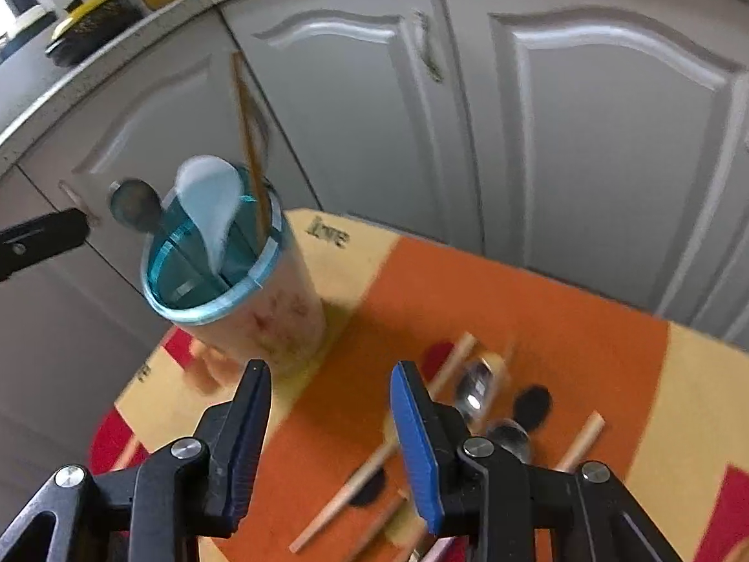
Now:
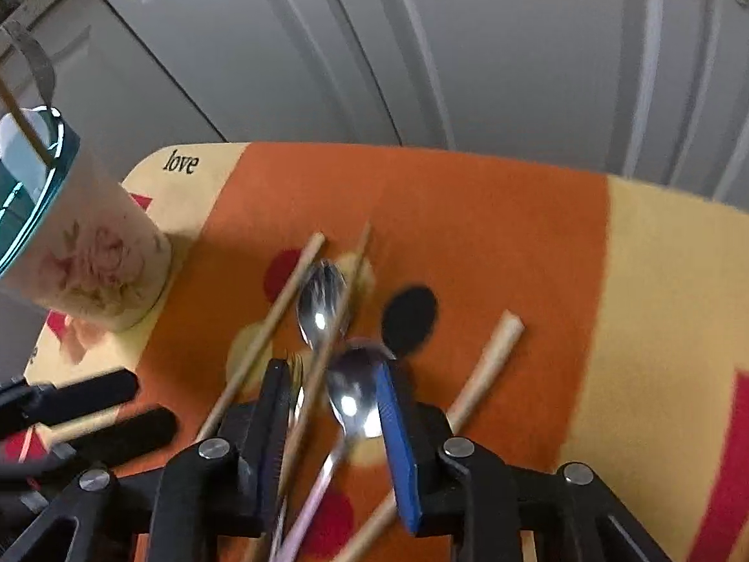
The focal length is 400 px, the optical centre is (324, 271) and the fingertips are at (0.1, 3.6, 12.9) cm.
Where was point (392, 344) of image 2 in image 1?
[522, 425]
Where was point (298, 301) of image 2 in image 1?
[456, 387]
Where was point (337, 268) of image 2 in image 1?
[488, 367]
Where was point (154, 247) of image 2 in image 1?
[318, 313]
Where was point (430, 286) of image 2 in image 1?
[546, 387]
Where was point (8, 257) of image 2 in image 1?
[215, 308]
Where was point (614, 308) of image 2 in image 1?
[659, 415]
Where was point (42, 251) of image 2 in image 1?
[250, 309]
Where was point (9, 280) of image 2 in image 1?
[204, 325]
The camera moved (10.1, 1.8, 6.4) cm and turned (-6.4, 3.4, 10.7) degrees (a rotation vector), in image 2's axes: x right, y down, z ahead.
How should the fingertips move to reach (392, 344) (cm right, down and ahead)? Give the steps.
In image 1: (522, 425)
Lens distortion: too large to triangulate
Depth by eye ≈ 18.9 cm
Right of the camera = (x − centre x) × depth / focal length = (392 − 324) × 18.9 / 400 = 3.2 cm
Down from the camera = (y − centre y) × depth / focal length = (344 − 271) × 18.9 / 400 = 3.4 cm
From the fingertips = (right, down, depth) − fingertips = (3.2, 3.4, 18.9) − (0.1, 3.6, 12.9) = (3.1, -0.2, 6.0) cm
Between the fingers? no
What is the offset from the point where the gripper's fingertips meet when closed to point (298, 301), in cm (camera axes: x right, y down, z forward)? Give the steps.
In image 1: (456, 387)
Lens distortion: too large to triangulate
Depth by eye ≈ 21.1 cm
Right of the camera = (x − centre x) × depth / focal length = (298 − 324) × 21.1 / 400 = -1.4 cm
Down from the camera = (y − centre y) × depth / focal length = (301 − 271) × 21.1 / 400 = 1.6 cm
From the fingertips = (right, down, depth) − fingertips = (-1.4, 1.6, 21.1) − (0.1, 3.6, 12.9) = (-1.5, -2.0, 8.2) cm
Between the fingers? no
